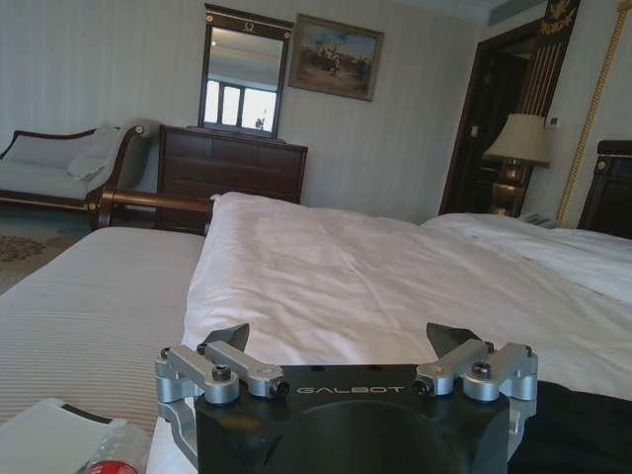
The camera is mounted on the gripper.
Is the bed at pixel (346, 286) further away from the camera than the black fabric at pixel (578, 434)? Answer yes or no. yes
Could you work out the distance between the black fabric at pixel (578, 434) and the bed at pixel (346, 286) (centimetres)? 44.4 centimetres
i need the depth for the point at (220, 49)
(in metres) 3.252 metres
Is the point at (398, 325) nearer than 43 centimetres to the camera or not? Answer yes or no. no
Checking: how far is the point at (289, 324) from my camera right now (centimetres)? 59.4 centimetres
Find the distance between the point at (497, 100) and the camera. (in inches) 144.1 inches
